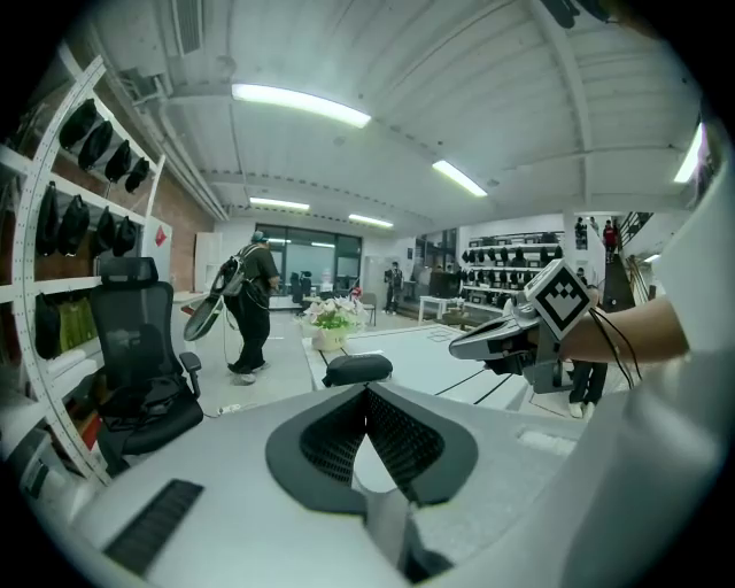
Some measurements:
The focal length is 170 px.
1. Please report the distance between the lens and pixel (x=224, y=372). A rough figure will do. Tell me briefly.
1.5 m, roughly.
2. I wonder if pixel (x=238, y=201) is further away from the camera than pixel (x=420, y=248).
no
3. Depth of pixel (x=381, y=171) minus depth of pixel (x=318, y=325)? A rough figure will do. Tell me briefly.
Pixel (x=381, y=171) is 2.0 m farther back.
